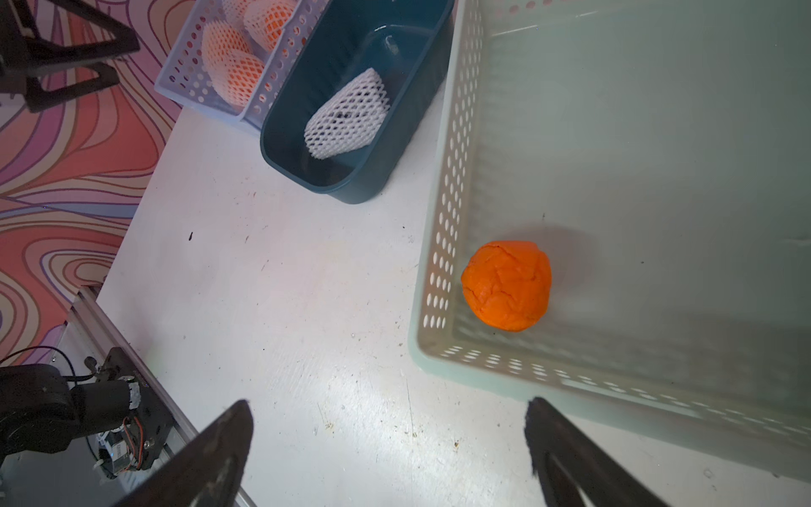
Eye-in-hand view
aligned with the mint basket at <444, 246> within 2 cm? Answer yes or no. no
Tell me the sideways distance I'd have to cover to line up with the bare orange at <507, 286>. (in cm) Just the number. Count right as positive. 8.1
How much distance separates the camera from the bare orange at <507, 286>? (in cm) Just the number. 20.1
Give the depth of the mint basket at <444, 246> relative to the camera. (in cm) Just the number. 23.4
